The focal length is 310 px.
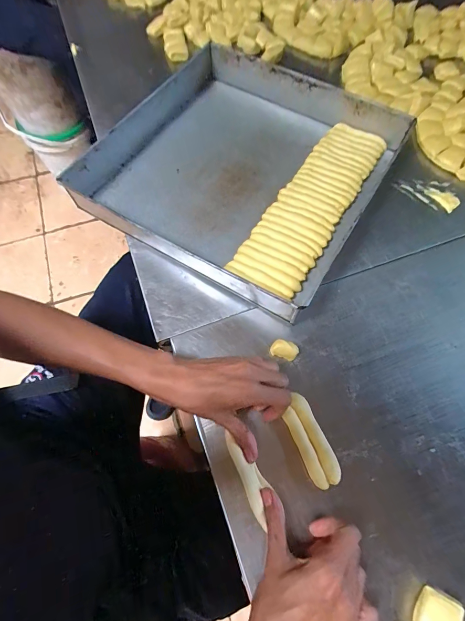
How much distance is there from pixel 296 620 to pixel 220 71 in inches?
31.97

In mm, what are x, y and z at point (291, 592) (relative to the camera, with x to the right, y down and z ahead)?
(52, 248, 265)

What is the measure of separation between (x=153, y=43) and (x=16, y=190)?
4.121ft

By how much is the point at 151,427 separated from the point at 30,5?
1.277 metres

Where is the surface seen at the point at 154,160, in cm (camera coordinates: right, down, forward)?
(-13.8, -26.4, 54.6)

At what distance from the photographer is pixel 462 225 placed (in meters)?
0.496

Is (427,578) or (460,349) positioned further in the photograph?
(460,349)

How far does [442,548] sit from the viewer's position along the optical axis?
1.069ft

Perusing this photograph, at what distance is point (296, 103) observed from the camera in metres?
0.578

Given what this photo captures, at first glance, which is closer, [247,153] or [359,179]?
[359,179]

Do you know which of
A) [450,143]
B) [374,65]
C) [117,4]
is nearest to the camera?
[450,143]

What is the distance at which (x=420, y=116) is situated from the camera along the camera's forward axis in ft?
1.895

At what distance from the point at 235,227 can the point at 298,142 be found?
234 millimetres

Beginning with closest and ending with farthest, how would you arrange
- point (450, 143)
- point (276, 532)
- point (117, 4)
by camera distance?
point (276, 532)
point (450, 143)
point (117, 4)

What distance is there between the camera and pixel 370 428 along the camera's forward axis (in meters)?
0.372

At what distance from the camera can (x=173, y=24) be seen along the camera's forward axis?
687mm

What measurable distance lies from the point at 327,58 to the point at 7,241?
5.127ft

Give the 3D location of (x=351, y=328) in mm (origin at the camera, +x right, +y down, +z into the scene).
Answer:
(162, 24, 420)

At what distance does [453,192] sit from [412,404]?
371mm

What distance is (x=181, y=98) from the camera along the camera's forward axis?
0.584m

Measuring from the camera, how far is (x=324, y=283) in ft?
1.437

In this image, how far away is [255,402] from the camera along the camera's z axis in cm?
32.3

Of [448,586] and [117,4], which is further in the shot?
[117,4]
